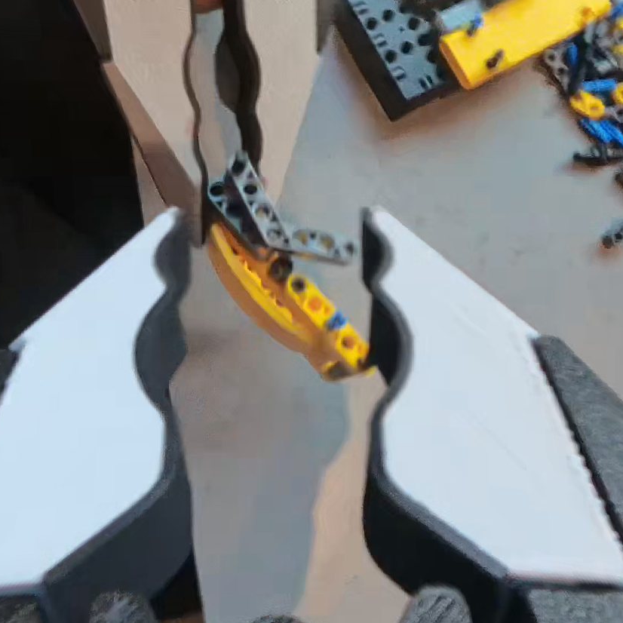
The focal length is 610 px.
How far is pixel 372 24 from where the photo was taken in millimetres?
254

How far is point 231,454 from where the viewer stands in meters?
0.257

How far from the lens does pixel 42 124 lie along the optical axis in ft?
1.200

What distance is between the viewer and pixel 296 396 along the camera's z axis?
0.861 feet
